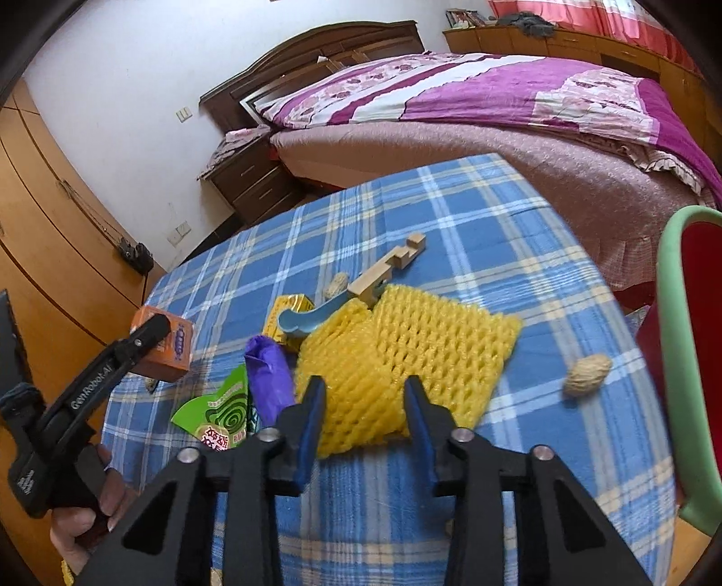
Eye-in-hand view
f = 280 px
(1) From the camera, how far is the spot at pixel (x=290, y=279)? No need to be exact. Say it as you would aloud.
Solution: nine inches
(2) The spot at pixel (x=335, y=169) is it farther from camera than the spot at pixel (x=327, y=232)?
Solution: yep
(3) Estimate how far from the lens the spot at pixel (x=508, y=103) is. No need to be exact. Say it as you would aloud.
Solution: seventeen inches
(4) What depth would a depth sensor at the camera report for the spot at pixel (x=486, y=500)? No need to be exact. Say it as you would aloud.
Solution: two inches
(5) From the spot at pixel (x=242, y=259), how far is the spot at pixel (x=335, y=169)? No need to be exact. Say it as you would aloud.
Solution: thirty-seven inches
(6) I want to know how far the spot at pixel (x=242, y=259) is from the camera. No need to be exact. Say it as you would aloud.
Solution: twelve inches
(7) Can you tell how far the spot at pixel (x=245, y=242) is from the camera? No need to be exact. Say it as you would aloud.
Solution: thirteen inches
